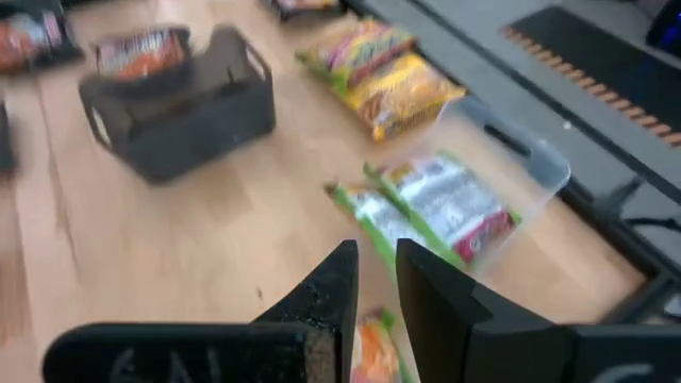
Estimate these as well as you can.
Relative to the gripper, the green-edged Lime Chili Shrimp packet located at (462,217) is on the right.
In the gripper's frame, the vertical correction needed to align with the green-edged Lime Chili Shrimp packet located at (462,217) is 6.6 cm down.
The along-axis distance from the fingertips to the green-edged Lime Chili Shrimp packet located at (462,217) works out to 17.2 cm.
